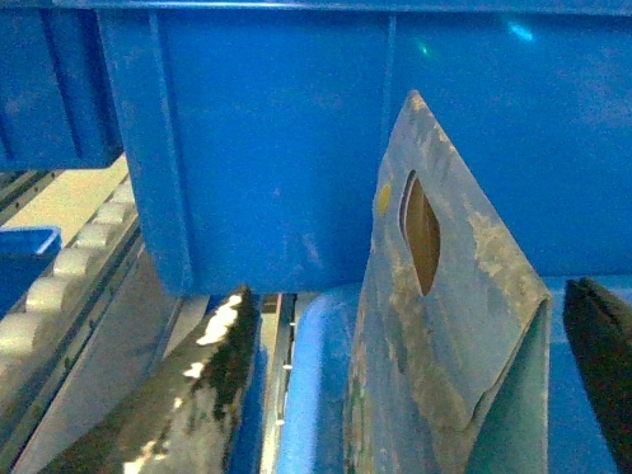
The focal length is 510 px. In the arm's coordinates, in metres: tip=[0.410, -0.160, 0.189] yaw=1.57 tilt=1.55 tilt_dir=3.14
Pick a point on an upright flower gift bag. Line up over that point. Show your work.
Upright flower gift bag: pixel (440, 303)
Where the gripper would land: (397, 432)
Gap right in the image ≈ 0.009 m
Gap up in the image ≈ 0.012 m
Image right, in the arm's axes = (cos(yaw), sin(yaw)) = (cos(1.57), sin(1.57)) = (0.001, 1.000)
Image up, in the arm's axes = (-sin(yaw), cos(yaw)) = (-1.000, 0.001)
Move = gap right × image right + gap up × image up = 0.009 × (0.001, 1.000) + 0.012 × (-1.000, 0.001) = (-0.012, 0.009) m
Target = tip + move = (0.410, -0.160) + (-0.012, 0.009) = (0.398, -0.151) m
Distance to move = √((-0.012)² + 0.009²) = 0.015 m
Lined up to begin with (within 0.02 m)? 0.015 < 0.02, so yes
